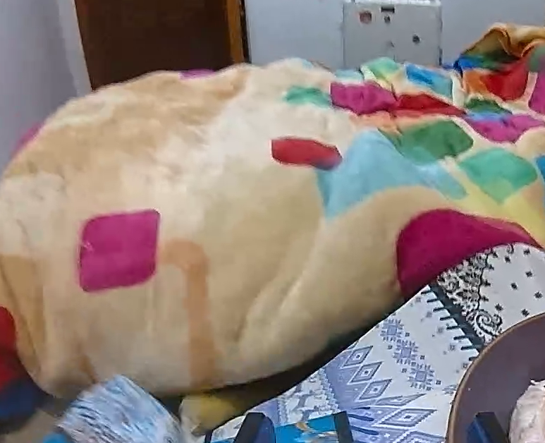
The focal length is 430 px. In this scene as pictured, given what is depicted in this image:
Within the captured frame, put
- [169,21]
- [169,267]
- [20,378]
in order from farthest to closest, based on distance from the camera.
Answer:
[169,21] → [20,378] → [169,267]

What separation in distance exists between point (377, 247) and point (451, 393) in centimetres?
15.8

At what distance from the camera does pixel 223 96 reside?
0.74 m

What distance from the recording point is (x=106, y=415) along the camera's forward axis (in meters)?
0.27

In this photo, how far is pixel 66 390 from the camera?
1.374ft

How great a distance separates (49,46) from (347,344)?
7.809 feet

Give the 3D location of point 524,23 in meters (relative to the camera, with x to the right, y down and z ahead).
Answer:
(1.097, -1.015, 1.664)

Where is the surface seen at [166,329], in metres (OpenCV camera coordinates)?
(-0.094, 0.089, 0.360)

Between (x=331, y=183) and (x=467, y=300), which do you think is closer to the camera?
(x=467, y=300)

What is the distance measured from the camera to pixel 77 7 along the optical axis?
210.7 cm

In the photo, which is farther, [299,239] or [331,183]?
[331,183]

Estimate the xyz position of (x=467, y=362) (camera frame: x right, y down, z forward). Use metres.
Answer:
(0.128, 0.091, 0.255)

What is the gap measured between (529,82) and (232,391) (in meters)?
0.79

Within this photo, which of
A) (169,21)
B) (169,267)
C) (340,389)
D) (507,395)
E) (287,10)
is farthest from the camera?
(169,21)

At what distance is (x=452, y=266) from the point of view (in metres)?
0.31

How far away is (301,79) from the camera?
78.6cm

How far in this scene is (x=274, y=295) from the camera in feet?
1.18

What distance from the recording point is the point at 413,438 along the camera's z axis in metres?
0.18

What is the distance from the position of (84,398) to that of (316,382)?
0.592 ft

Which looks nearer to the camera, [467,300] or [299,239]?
[467,300]

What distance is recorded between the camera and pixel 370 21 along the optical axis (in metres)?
1.42

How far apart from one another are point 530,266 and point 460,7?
1.80 meters

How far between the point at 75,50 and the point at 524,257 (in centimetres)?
260.2
